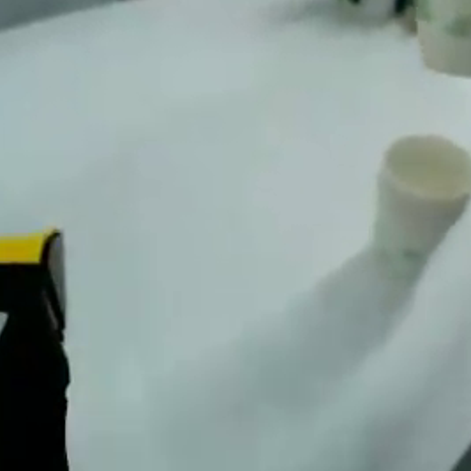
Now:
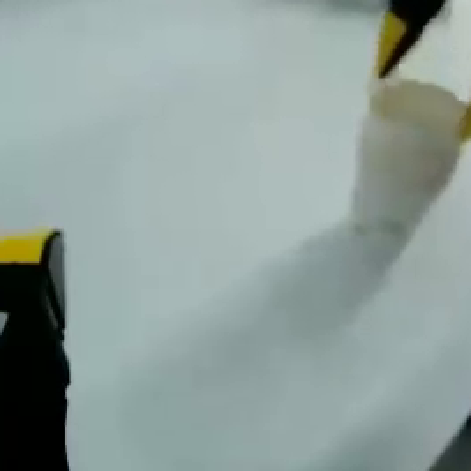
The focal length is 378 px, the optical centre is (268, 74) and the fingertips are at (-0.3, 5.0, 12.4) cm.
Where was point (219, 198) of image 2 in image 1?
[241, 231]
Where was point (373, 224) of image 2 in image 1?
[392, 253]
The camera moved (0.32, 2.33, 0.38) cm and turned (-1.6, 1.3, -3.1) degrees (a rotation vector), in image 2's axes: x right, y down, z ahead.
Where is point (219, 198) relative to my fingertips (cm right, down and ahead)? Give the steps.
Same point in image 1: (241, 231)
Lens distortion: too large to triangulate
Depth ≈ 32.3 cm
Right of the camera ≈ -4.4 cm
Down from the camera ≈ 11.1 cm
From the fingertips = (right, down, depth) − fingertips = (-4.4, 11.1, 32.3) − (-0.3, 5.0, 12.4) = (-4.1, 6.1, 19.9) cm
Between the fingers? no
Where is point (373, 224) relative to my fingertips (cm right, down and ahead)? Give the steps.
Same point in image 1: (392, 253)
Lens distortion: too large to triangulate
Depth ≈ 26.8 cm
Right of the camera ≈ 8.1 cm
Down from the camera ≈ 11.7 cm
From the fingertips = (right, down, depth) − fingertips = (8.1, 11.7, 26.8) − (-0.3, 5.0, 12.4) = (8.4, 6.7, 14.4) cm
Between the fingers? no
